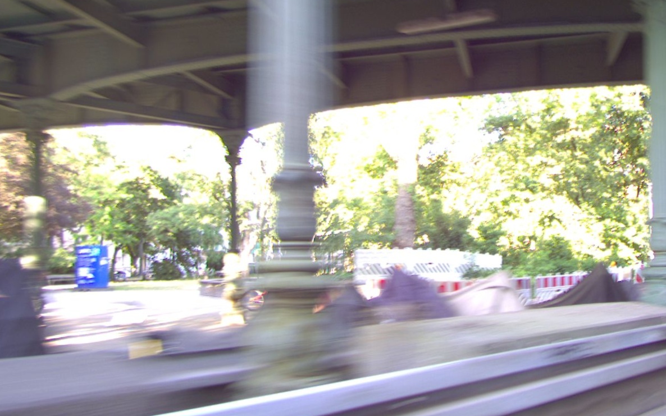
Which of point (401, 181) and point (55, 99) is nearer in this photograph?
point (55, 99)

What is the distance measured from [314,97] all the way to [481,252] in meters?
16.8

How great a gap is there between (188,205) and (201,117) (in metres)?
31.5

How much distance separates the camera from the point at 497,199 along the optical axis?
24.2m

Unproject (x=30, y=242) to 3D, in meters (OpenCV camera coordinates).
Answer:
(-5.98, 0.68, 11.83)

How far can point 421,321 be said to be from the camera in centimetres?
566

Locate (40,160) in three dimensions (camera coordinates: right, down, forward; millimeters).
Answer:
(-5847, -903, 12066)

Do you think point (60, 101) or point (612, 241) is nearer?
point (60, 101)

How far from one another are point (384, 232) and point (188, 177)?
1120 inches

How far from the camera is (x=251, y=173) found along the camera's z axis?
50371 mm

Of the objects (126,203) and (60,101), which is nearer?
(60,101)

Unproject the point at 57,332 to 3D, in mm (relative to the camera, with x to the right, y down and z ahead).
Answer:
(-1802, 796, 3855)

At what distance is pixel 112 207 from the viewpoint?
5862 centimetres

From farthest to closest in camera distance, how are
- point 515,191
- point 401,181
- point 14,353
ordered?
point 515,191, point 401,181, point 14,353

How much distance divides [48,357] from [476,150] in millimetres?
39337

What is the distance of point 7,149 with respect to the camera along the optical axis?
29.8 metres

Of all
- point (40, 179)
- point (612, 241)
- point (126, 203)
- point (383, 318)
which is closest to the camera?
point (383, 318)

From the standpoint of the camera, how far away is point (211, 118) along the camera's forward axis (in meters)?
14.3

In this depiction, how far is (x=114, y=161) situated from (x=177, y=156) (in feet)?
24.5

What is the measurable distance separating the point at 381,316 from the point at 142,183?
55.2 m

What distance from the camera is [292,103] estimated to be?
266 centimetres

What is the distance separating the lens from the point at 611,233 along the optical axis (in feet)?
82.7

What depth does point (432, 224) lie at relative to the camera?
20589 mm
